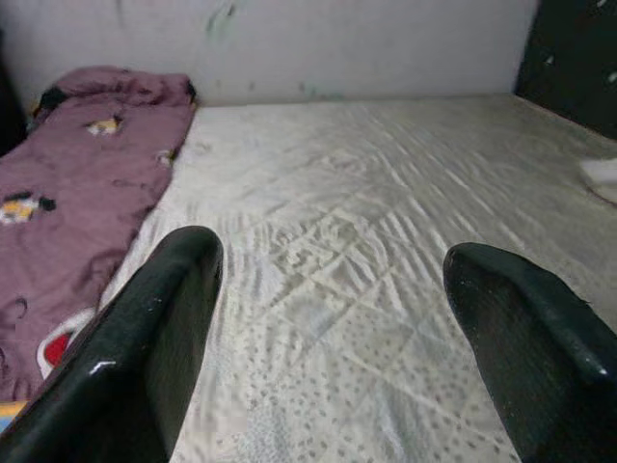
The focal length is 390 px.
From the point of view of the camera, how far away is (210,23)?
4.287 feet

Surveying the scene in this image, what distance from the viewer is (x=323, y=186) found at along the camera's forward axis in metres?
0.914

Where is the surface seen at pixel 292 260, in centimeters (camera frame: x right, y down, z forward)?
(-3.3, 5.3, 68.8)

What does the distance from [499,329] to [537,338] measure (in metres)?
0.012

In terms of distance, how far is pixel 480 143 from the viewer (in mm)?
1157

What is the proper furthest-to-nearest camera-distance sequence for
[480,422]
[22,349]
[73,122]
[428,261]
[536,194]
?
1. [73,122]
2. [536,194]
3. [428,261]
4. [22,349]
5. [480,422]

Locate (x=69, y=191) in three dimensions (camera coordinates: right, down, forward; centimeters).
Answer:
(-52.7, -8.6, 84.5)

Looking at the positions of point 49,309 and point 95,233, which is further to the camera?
point 95,233

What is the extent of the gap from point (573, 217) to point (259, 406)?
0.752 meters

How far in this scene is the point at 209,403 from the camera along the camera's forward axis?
18.38 inches

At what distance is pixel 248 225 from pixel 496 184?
60.2 centimetres

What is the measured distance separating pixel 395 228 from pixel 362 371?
0.345 metres

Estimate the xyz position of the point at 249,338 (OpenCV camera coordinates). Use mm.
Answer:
(-87, 151, 549)

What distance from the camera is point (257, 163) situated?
1021 millimetres

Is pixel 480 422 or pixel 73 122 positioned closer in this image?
pixel 480 422

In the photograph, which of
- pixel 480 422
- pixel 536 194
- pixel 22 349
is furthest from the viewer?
pixel 536 194

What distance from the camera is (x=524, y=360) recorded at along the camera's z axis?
0.070 m

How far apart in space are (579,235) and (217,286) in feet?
2.826

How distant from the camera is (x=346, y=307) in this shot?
1.953 ft

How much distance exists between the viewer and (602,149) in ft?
3.666

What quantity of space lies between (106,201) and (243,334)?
0.468 m

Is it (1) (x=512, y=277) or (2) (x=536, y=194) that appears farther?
(2) (x=536, y=194)

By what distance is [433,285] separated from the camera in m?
0.635
